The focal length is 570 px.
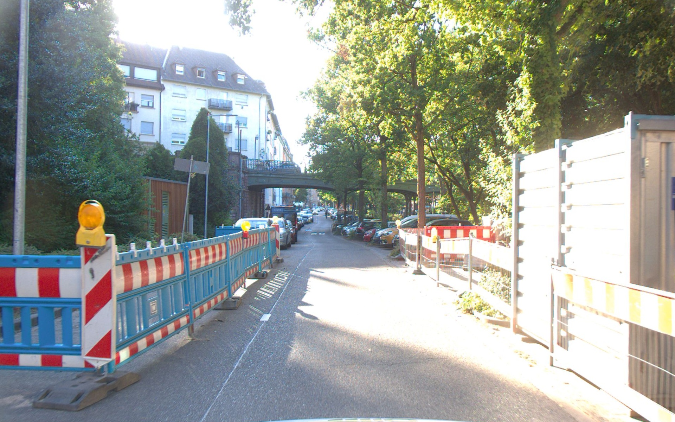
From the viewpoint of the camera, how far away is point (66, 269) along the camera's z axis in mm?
4936

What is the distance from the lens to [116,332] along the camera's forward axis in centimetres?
476

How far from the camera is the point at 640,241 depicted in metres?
4.43

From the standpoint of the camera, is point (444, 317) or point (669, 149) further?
point (444, 317)

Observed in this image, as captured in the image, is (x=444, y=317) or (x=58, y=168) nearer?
(x=444, y=317)

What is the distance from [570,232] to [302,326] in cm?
358

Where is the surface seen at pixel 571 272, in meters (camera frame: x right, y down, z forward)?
(2.22, 0.60, 5.50)

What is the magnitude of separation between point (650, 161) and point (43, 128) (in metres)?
14.7

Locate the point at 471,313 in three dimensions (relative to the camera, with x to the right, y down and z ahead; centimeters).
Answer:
(198, 155, 874)

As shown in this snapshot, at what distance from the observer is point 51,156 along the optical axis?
1416 centimetres

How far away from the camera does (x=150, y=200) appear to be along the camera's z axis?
24876mm

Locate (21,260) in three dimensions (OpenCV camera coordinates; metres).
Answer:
(-4.75, 0.74, 8.37)

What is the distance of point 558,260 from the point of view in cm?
588

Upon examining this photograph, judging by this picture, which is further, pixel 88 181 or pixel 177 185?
pixel 177 185

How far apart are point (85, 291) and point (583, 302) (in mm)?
4524

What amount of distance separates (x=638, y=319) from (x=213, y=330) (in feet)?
16.2

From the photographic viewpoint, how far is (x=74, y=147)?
1817 centimetres

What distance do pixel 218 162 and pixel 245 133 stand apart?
1582 inches

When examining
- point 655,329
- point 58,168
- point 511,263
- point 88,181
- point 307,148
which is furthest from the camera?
point 307,148

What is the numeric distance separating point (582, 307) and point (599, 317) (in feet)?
1.26

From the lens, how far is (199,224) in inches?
1415

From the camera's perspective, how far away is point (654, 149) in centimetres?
443

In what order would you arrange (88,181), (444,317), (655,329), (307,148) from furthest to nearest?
(307,148)
(88,181)
(444,317)
(655,329)
